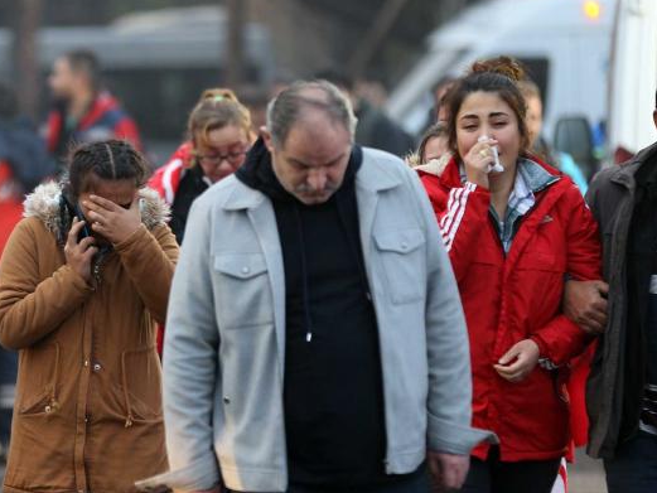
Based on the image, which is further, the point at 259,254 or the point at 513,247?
the point at 513,247

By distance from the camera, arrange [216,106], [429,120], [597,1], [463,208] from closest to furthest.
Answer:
[463,208] → [216,106] → [429,120] → [597,1]

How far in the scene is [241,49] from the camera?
46.9 m

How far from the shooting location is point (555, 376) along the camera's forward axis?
12.1m

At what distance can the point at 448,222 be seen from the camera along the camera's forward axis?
11.9m

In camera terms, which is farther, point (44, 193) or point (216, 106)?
point (216, 106)

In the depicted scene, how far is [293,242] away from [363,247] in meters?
0.17

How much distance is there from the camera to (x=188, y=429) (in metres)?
10.3

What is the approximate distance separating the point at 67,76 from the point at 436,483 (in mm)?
16053

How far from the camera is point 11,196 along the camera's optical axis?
24014 mm

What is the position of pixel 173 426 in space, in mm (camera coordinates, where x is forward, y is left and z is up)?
(10307, 375, -436)

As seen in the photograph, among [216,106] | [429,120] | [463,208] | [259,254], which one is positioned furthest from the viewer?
[429,120]

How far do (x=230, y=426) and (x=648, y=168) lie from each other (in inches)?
83.5

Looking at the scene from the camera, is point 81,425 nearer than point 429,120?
Yes

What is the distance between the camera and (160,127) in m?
56.0

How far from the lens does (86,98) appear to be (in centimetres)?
2682

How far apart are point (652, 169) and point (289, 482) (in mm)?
2103

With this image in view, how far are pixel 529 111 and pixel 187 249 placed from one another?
348cm

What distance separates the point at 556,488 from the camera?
13.1 meters

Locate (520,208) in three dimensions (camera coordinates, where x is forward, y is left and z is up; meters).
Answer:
(12.09, -0.54, 0.11)

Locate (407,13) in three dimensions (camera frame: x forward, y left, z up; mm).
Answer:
(52306, -975, 2863)

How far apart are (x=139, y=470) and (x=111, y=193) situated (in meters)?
0.79

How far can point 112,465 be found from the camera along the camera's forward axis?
1195 cm
